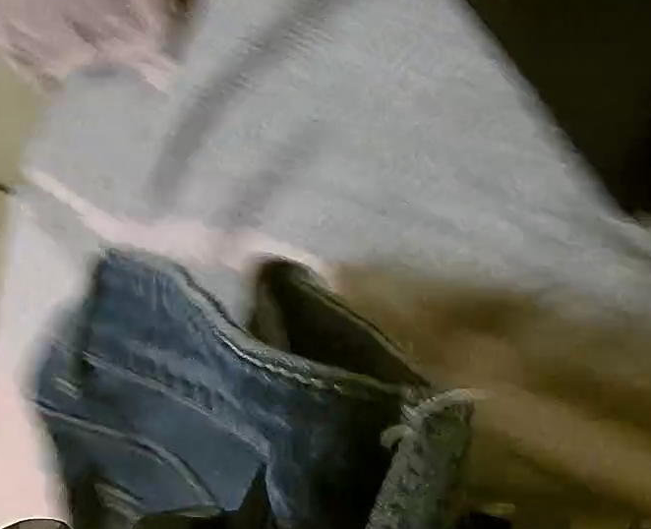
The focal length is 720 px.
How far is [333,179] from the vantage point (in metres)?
0.353

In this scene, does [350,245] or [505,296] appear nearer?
[505,296]

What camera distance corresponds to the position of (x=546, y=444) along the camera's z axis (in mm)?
197

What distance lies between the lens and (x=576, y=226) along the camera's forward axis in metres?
0.219

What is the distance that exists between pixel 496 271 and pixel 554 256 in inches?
1.01

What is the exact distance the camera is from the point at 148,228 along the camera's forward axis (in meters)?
0.542

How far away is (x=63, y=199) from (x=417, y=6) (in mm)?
580

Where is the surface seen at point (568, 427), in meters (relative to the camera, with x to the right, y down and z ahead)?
(0.069, 0.046, 0.195)

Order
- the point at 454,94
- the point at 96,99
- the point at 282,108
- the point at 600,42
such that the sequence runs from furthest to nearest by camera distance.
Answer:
the point at 96,99
the point at 282,108
the point at 454,94
the point at 600,42

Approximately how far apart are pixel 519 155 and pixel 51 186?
2.426 ft

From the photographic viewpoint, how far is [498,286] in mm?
241

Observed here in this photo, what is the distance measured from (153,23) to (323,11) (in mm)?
236

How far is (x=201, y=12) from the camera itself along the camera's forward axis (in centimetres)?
57.1

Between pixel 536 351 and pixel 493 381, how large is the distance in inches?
0.72

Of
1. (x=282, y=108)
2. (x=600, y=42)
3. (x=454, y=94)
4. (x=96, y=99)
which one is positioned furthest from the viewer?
(x=96, y=99)

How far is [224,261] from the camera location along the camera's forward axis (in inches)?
16.98

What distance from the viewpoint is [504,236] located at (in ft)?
0.804

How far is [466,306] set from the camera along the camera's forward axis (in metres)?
0.250

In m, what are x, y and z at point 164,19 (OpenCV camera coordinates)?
(-0.134, -0.205, 0.572)

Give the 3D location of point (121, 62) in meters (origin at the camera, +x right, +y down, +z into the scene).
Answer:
(-0.194, -0.193, 0.652)

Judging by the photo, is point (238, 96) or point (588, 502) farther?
point (238, 96)

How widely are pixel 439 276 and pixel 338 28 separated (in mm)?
177

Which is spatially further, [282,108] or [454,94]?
[282,108]
